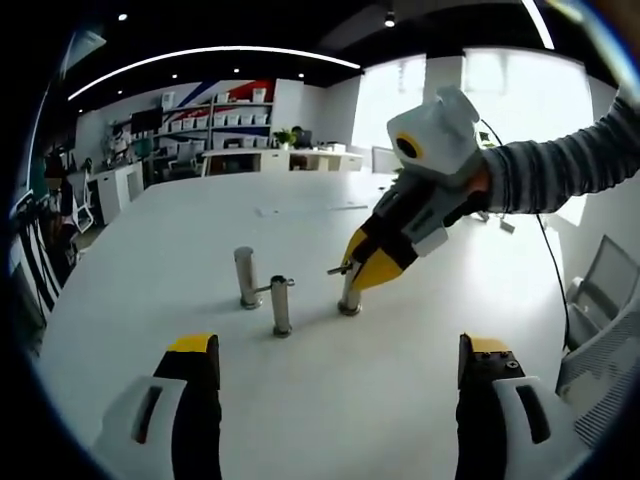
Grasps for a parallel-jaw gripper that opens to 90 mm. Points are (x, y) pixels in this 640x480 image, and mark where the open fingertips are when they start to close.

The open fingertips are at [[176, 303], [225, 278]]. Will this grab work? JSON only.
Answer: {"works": false, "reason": "misses"}

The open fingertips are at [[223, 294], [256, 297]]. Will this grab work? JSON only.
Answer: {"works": false, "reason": "misses"}

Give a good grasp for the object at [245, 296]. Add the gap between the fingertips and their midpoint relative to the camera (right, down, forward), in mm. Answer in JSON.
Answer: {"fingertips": [[221, 288], [268, 266]], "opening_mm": 59, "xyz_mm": [-88, 33, 200]}

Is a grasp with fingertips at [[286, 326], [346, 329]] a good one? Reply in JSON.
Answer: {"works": false, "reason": "misses"}

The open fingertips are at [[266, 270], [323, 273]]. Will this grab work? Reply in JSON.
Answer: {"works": false, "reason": "misses"}

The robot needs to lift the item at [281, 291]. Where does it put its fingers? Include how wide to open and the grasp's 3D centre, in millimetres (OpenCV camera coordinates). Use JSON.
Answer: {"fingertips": [[249, 304], [318, 309]], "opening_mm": 61, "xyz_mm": [-43, 54, 172]}

